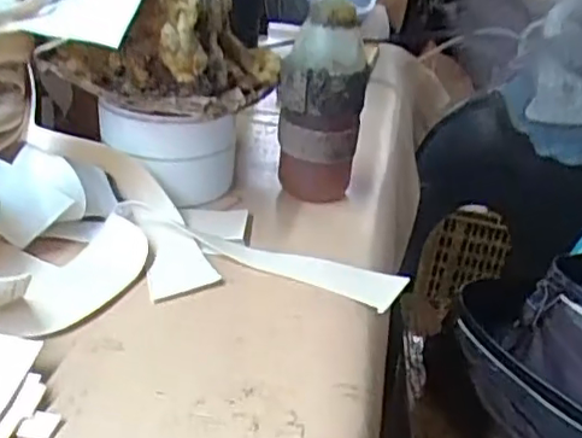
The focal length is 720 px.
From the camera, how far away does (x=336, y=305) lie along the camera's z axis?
37.0 cm

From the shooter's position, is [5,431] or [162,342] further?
[162,342]

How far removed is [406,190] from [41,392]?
0.386 meters

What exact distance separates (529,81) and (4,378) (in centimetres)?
61.7

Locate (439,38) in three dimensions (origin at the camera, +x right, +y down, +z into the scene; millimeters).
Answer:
(367, -449, 1752)

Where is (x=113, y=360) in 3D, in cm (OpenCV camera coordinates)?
(-7.9, 6.3, 33.0)

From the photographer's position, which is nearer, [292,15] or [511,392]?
[511,392]

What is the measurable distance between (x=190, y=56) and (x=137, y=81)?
37 mm

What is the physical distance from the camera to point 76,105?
46.9cm

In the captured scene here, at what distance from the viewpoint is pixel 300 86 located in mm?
429

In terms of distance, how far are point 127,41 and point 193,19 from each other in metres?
0.039

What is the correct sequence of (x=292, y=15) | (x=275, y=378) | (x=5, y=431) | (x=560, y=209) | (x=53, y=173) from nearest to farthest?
1. (x=5, y=431)
2. (x=275, y=378)
3. (x=53, y=173)
4. (x=292, y=15)
5. (x=560, y=209)

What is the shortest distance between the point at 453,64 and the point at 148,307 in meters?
1.215

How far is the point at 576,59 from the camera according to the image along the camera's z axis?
74.4 cm

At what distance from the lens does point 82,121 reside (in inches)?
18.76

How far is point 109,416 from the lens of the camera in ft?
0.993

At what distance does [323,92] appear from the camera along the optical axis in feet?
1.394

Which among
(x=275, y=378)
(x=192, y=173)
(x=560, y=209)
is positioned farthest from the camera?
(x=560, y=209)

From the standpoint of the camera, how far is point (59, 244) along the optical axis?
0.404 metres

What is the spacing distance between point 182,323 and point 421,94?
0.584 metres

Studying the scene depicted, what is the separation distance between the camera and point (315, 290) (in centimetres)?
37.9

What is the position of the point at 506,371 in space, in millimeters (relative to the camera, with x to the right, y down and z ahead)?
(141, 99, 464)
